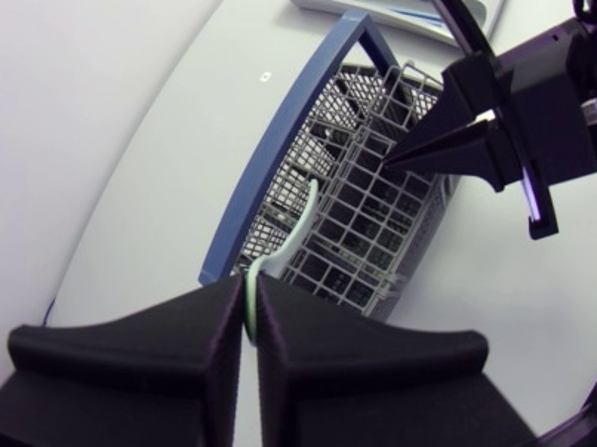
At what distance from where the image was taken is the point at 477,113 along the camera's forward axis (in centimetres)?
15.4

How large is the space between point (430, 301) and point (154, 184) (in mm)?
486

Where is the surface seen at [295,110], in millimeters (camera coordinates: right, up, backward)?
(-1, 64, -184)

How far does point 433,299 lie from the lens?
0.324 metres

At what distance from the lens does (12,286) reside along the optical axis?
0.560 m

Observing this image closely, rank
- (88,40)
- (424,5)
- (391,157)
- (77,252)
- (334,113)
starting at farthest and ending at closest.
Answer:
(77,252), (88,40), (424,5), (334,113), (391,157)

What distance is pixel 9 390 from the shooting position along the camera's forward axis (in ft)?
0.098

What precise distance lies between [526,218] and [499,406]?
13.07 inches

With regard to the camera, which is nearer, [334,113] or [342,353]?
[342,353]

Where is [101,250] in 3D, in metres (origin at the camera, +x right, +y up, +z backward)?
(-0.399, -0.064, -0.603)

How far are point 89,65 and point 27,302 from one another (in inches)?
23.06

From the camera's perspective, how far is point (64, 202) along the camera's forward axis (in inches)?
23.23

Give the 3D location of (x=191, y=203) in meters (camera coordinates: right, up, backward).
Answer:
(-0.167, 0.030, -0.508)

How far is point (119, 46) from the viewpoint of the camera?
51.8cm

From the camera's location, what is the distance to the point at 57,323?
642 mm

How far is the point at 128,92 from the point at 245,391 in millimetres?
596

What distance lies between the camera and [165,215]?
1.743 ft

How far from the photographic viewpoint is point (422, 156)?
192 millimetres

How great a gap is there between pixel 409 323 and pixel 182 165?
0.428 m

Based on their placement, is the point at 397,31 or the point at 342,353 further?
the point at 397,31

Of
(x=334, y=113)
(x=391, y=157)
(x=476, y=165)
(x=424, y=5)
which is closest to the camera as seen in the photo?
(x=476, y=165)

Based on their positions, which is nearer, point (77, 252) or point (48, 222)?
point (48, 222)

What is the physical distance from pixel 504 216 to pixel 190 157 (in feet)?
1.547
